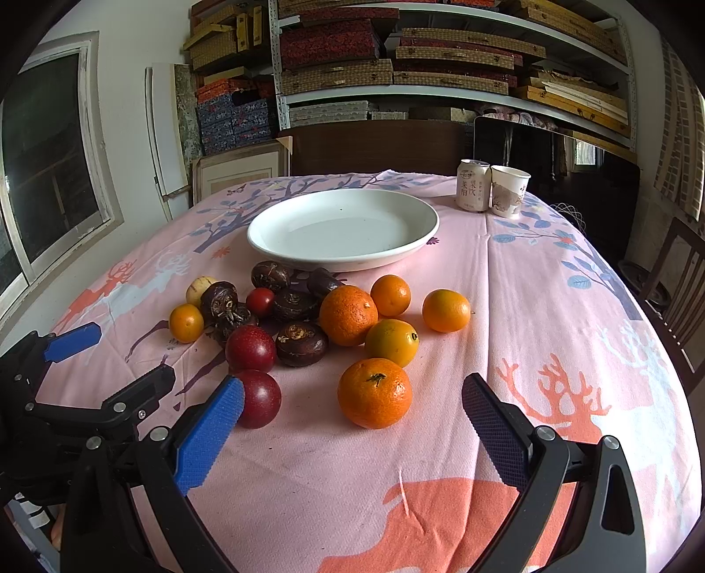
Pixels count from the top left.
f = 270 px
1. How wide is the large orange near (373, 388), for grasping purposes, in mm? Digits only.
43
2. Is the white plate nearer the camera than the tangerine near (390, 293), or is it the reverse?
tangerine
